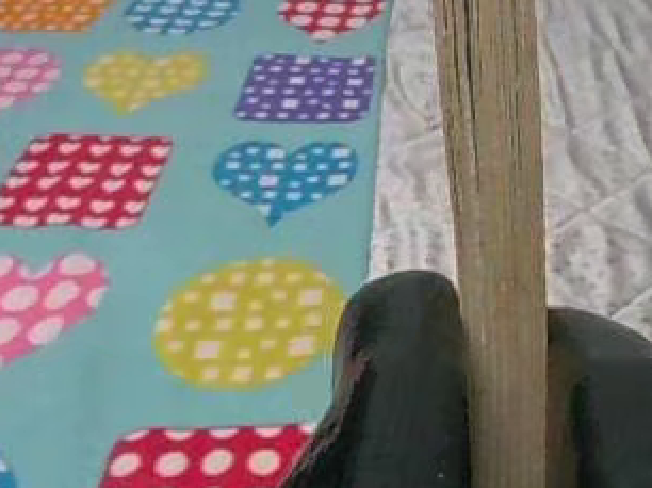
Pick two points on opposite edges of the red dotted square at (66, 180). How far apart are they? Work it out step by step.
True size ≈ 13.1 cm
Opposite edges: (6, 179), (155, 183)
Size in pixels = √((155 - 6)² + (183 - 179)²) = 149 px
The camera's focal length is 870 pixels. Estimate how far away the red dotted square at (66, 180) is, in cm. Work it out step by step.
Depth = focal length · true size / size in pixels = 870 · 13.1 / 149 = 76.5 cm
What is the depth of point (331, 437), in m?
0.070
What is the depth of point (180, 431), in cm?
54.6
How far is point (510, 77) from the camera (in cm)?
7.6
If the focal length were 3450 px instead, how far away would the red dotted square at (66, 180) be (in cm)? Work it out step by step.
Depth = focal length · true size / size in pixels = 3450 · 13.1 / 149 = 303.3 cm
